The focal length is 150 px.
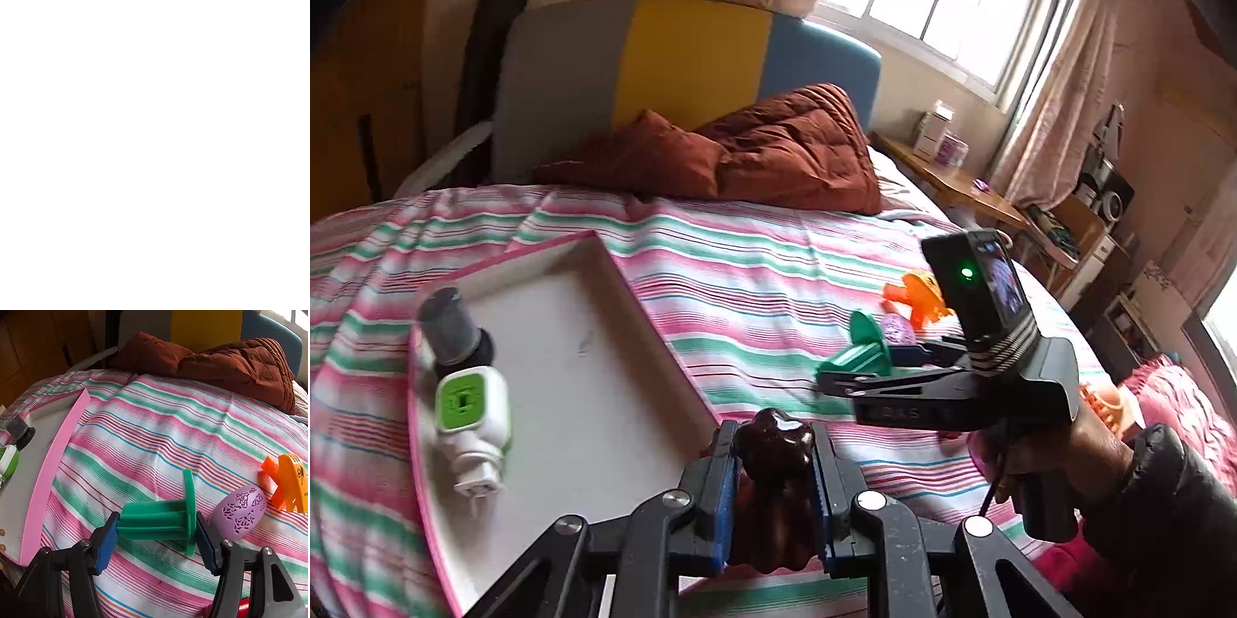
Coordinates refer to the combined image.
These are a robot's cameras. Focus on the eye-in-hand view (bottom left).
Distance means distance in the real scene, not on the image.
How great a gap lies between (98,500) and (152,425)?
0.123m

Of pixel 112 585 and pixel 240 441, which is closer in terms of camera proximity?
pixel 112 585

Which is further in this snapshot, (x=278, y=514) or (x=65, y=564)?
(x=278, y=514)

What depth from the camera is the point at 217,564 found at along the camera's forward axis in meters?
0.057

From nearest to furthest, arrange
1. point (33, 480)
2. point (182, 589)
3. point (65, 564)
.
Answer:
point (65, 564), point (182, 589), point (33, 480)

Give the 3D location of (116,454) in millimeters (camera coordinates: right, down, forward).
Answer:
(-46, -12, 174)

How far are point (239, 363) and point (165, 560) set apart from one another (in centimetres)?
37.7

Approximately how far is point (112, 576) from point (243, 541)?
13.3 cm

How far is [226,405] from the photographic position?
229 mm

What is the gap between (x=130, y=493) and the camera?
0.476 ft

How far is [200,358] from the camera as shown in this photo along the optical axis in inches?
9.52

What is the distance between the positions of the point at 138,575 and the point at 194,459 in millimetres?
138

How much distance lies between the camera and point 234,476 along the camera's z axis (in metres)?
0.154

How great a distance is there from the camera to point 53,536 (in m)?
0.114

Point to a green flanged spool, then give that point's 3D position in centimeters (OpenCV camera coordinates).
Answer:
(159, 518), at (0.4, 3.7, 9.5)

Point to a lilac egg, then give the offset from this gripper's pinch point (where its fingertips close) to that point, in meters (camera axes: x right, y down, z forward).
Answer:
(239,511), offset (0.073, -0.006, -0.019)

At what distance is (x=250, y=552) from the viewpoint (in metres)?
0.062

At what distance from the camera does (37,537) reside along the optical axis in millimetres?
107

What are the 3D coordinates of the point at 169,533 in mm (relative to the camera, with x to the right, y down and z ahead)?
(11, 48, 93)
